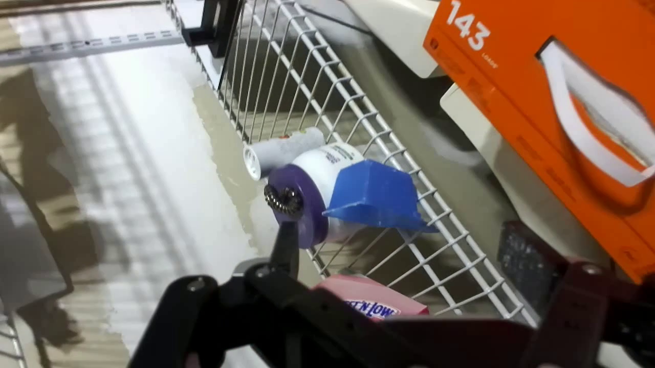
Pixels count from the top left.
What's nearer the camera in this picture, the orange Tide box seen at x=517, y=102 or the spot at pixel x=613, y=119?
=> the spot at pixel x=613, y=119
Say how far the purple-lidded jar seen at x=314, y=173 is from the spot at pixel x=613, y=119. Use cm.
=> about 23.6 centimetres
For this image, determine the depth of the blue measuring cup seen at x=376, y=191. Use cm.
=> about 32.2 centimetres
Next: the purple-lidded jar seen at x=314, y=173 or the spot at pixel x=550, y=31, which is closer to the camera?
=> the spot at pixel x=550, y=31
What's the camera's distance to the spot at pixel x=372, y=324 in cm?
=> about 8.6 centimetres
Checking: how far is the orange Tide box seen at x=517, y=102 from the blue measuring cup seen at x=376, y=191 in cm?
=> about 12.7 centimetres
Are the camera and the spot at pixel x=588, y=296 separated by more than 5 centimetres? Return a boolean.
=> true
